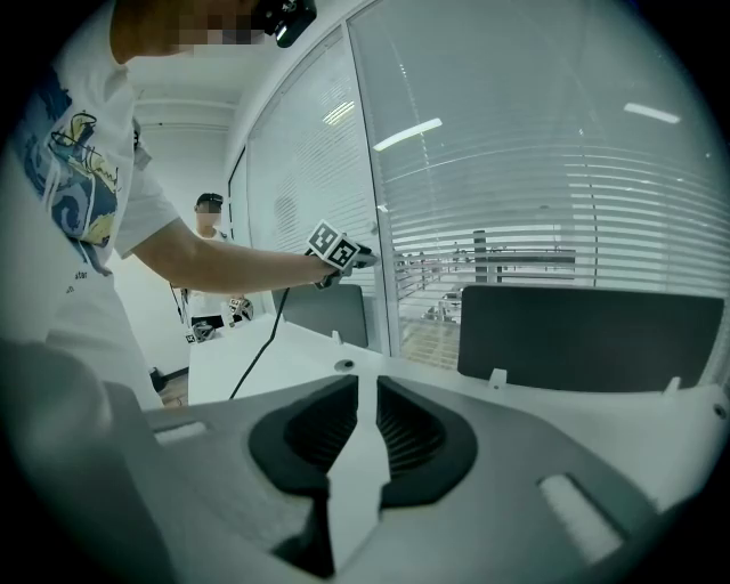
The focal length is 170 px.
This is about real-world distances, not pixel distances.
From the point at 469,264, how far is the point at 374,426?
16.21 inches

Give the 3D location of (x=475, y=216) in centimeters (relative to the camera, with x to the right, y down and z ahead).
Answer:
(24.6, -16.6, 33.3)

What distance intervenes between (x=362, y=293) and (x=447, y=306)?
0.857 feet

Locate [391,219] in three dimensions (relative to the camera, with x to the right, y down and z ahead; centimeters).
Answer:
(7.3, -19.9, 46.4)

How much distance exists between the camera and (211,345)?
28.70 inches

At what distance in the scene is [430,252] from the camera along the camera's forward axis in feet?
1.373

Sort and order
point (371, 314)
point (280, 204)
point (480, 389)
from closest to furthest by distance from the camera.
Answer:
point (480, 389), point (371, 314), point (280, 204)

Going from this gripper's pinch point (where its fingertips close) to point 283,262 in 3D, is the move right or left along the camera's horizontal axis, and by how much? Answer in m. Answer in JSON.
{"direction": "left", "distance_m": 0.152}

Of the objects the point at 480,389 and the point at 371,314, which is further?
the point at 371,314

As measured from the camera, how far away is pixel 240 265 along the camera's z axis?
10.19 inches

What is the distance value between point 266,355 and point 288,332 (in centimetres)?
21.4

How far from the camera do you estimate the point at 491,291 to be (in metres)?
0.312

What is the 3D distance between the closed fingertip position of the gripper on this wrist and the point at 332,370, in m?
0.461

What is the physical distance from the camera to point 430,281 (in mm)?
432

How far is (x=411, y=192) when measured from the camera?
41.3 centimetres

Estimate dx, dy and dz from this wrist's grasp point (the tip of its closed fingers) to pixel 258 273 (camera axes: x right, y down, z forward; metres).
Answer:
(-0.188, -0.083, 0.177)

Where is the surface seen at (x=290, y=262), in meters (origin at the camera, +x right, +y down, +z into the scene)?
(-0.149, -0.053, 0.321)

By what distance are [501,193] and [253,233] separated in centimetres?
147.8

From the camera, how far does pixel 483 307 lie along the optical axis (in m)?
0.327

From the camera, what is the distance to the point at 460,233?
36.4 cm

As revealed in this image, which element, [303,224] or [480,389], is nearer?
[480,389]

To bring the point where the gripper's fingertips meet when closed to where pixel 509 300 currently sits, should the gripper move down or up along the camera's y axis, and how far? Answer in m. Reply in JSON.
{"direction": "up", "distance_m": 0.031}

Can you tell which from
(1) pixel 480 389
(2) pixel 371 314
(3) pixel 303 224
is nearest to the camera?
(1) pixel 480 389

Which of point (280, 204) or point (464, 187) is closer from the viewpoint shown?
point (464, 187)

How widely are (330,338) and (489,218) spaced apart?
696mm

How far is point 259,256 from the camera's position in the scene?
0.285 meters

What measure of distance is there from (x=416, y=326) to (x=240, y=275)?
0.447 metres
